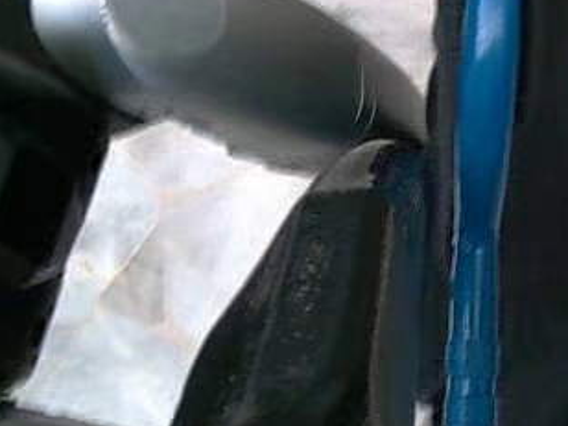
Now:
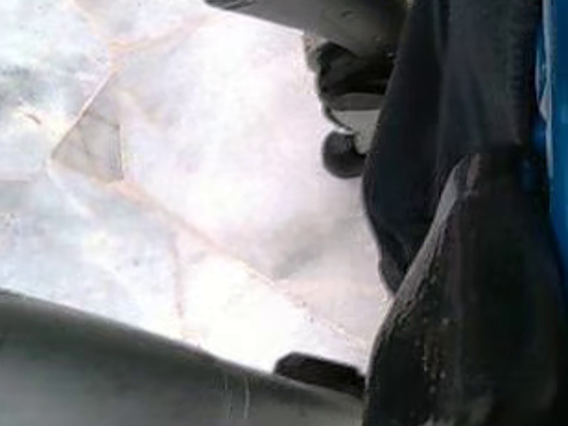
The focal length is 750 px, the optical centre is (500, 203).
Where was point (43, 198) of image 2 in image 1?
[90, 341]
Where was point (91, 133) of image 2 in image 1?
[137, 278]
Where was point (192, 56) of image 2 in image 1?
[233, 203]
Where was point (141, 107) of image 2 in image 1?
[183, 252]
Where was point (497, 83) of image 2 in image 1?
moved
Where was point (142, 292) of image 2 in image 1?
out of view
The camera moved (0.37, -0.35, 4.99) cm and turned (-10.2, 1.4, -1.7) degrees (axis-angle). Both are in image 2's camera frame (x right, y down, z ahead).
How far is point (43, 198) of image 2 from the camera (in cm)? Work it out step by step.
Same point in image 1: (90, 341)
Lens distortion: small
With the camera's turn undone = (90, 341) rotated by (10.2, -1.4, 1.7) degrees = (70, 195)
Parallax in x = 70 - 43 = 27 px
Pixels from centre = 70 - 500 = -430 px
Depth = (focal length * move right - pixels from centre * move ahead) / parallax = (750 * 0.37 - (-430) * 4.99) / 27 = (277.5 - (-2145.7)) / 27 = 2423.2 / 27 = 89.7 cm
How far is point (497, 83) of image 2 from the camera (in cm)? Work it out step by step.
Same point in image 1: it moved, so can't triangulate
Estimated depth: about 9.0 cm
